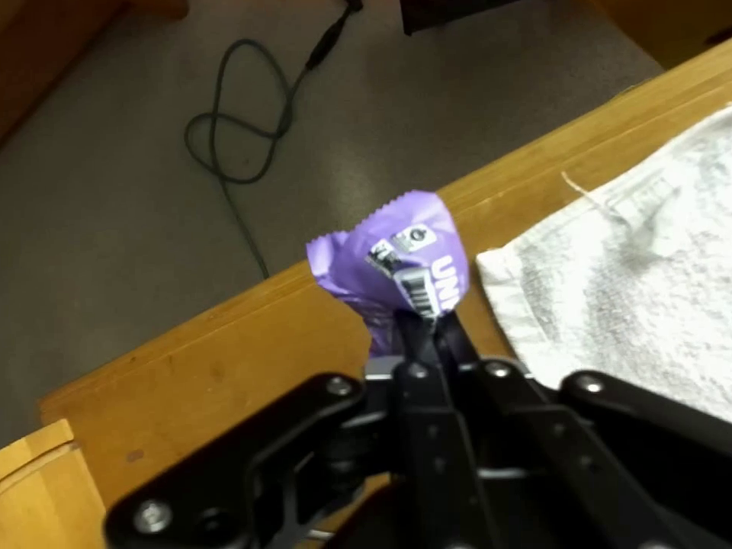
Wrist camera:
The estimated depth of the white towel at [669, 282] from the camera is 9 inches.
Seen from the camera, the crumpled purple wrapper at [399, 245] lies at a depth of 6 inches.
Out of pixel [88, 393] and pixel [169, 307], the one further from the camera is pixel [169, 307].
